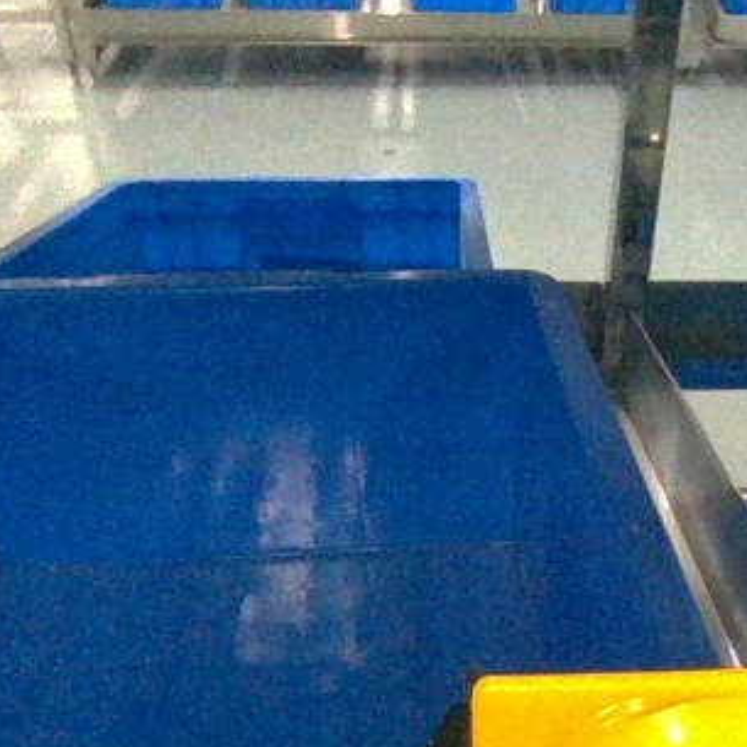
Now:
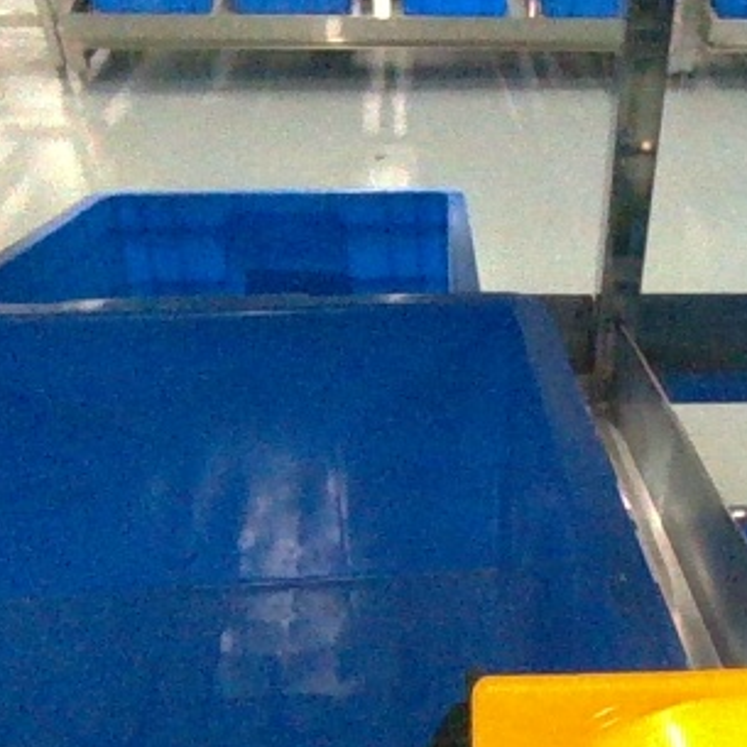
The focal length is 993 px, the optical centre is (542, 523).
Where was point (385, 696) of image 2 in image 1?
[401, 662]
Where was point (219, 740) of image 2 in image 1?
[240, 702]
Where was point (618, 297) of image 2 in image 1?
[626, 285]
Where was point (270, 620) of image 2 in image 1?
[289, 590]
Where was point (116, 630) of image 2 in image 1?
[138, 598]
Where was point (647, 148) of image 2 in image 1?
[656, 140]
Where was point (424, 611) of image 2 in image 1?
[438, 581]
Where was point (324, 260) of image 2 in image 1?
[337, 247]
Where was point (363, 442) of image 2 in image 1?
[379, 416]
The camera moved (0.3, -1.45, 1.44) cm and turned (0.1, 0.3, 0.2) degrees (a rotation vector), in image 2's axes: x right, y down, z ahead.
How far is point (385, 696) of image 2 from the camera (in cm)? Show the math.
Match in image 1: (401, 662)
Lens distortion: small
With the camera's turn undone = (401, 662) rotated by (-0.1, -0.3, -0.2) degrees = (396, 664)
Disparity in y = 664 - 696 = -32 px
Pixels from centre = 664 - 523 = 141 px
Depth = (focal length × move down - pixels from centre × move ahead) / disparity = (993 × (-1.45) - 141 × 1.44) / (-32) = (-1439.85 - 203.04) / (-32) = -1642.89 / (-32) = 51.3 cm
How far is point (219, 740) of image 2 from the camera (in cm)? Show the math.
Match in image 1: (240, 702)
Lens distortion: small
With the camera's turn undone = (240, 702) rotated by (-0.1, -0.3, -0.2) degrees = (235, 705)
Disparity in y = 705 - 740 = -35 px
Pixels from centre = 705 - 523 = 182 px
Depth = (focal length × move down - pixels from centre × move ahead) / disparity = (993 × (-1.45) - 182 × 1.44) / (-35) = (-1439.85 - 262.08) / (-35) = -1701.93 / (-35) = 48.6 cm
